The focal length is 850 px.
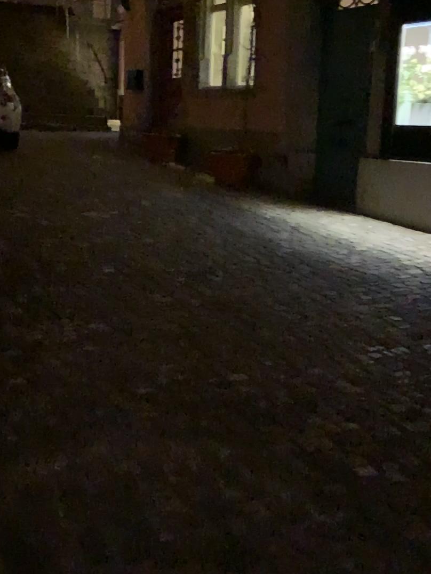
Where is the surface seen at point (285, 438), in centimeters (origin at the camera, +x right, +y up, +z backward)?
(26, -57, -322)

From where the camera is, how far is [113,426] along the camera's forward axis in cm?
327

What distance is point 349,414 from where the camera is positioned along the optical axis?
346cm

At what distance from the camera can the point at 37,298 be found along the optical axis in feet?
15.7

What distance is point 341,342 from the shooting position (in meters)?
4.31

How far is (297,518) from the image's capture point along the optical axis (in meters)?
2.66

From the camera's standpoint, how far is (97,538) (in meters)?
2.47

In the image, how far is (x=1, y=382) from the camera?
365cm

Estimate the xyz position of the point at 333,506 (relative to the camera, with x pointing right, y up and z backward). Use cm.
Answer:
(38, -71, -275)

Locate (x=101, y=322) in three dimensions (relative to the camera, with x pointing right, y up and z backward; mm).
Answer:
(-602, -187, -4471)

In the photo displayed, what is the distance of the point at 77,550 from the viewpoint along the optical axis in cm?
241

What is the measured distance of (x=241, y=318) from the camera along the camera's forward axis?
4626 mm
